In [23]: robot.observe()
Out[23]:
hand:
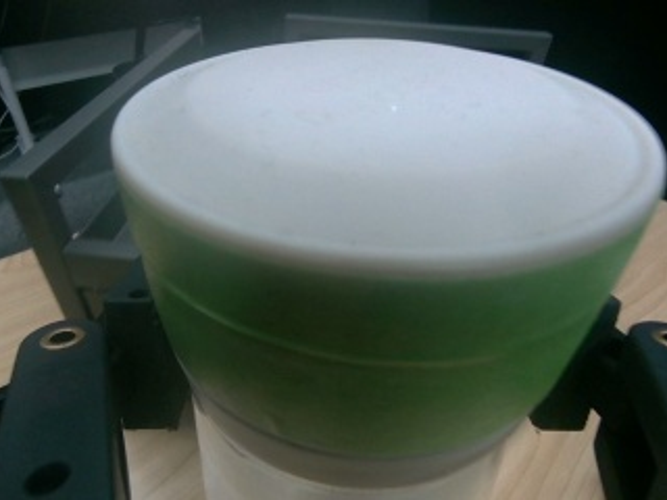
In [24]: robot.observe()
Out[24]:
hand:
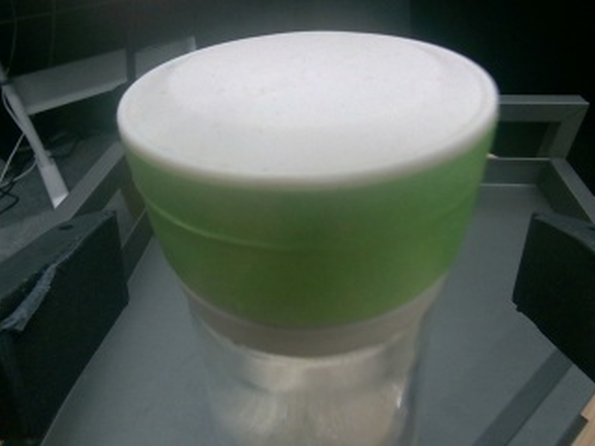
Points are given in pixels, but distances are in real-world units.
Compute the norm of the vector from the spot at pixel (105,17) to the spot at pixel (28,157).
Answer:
Close to 64.5 cm.
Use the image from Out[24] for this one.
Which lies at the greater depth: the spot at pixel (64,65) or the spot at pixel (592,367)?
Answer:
Probably the spot at pixel (64,65).
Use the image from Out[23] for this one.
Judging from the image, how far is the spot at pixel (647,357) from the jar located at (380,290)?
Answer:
Around 4.8 cm, point to point.
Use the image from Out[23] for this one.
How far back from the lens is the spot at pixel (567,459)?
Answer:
I'd estimate 25.0 cm.
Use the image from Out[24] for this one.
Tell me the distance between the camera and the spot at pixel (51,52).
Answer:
About 153.9 cm from the camera.
